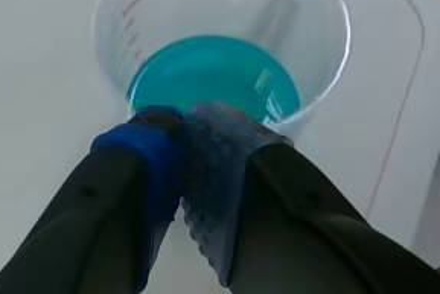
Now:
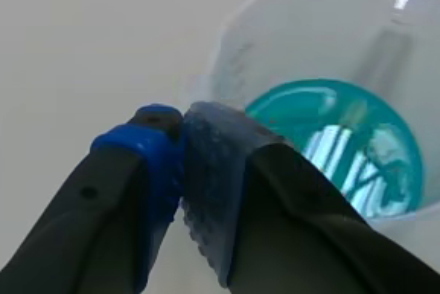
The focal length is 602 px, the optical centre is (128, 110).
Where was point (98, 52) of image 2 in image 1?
[16, 24]
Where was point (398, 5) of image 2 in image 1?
out of view
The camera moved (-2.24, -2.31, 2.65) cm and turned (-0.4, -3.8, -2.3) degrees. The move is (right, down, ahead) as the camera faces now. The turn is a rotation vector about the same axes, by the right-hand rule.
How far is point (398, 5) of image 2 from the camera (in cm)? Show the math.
Same point in image 1: out of view, so can't triangulate
Depth by eye ≈ 22.7 cm
